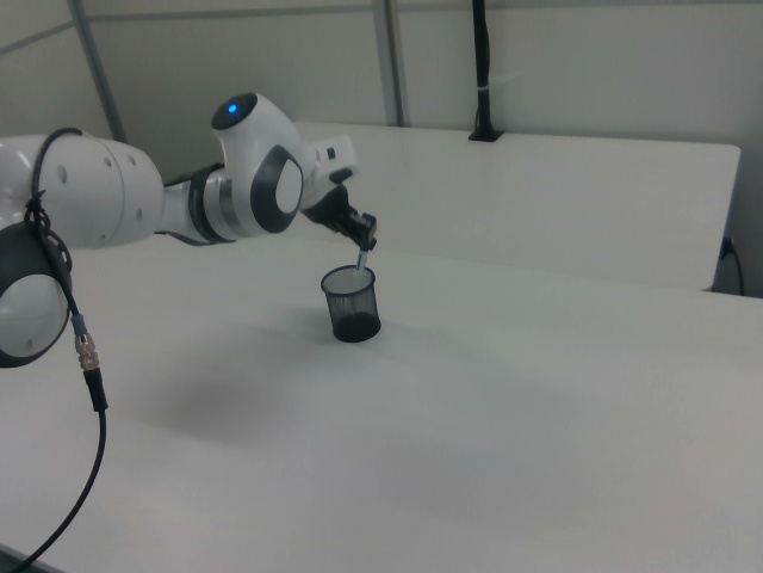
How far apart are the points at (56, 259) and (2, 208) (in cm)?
6.6
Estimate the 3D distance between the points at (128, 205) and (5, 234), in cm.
13.2
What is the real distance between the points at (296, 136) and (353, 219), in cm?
17.6
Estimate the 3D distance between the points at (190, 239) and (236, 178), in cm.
12.3
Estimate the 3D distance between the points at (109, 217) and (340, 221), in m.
0.467
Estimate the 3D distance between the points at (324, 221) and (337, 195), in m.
0.045
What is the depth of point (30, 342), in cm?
57.0
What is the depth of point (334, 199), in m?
1.052
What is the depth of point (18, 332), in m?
0.558
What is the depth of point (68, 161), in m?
0.645
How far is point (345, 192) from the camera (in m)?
1.073
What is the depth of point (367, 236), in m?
1.110
